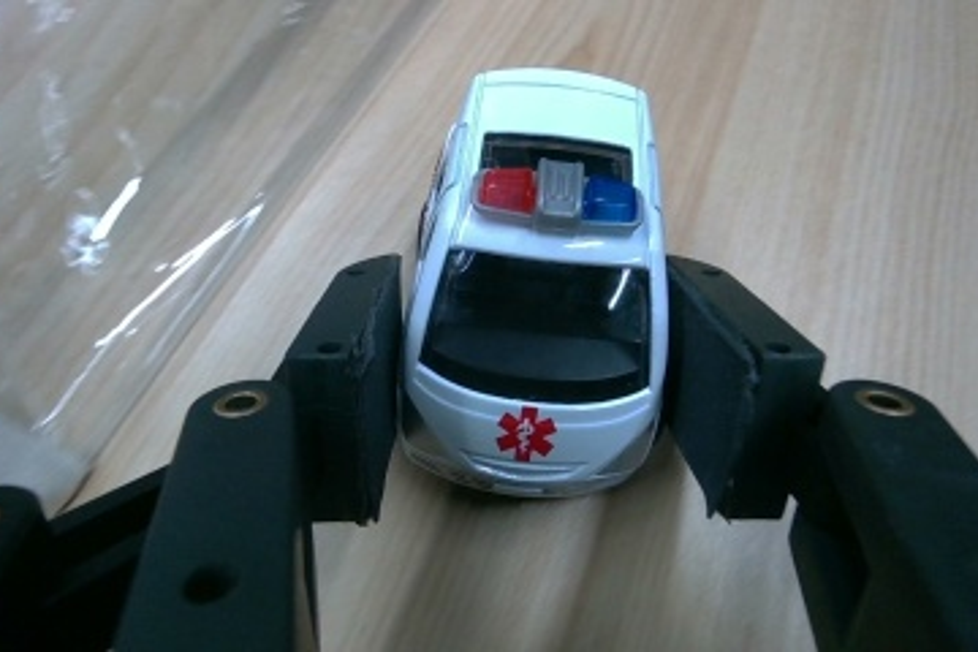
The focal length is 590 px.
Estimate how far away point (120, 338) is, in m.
0.116
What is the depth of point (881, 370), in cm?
11.4
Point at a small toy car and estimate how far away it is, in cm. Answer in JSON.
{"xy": [536, 311], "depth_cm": 8.8}
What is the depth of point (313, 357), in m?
0.071
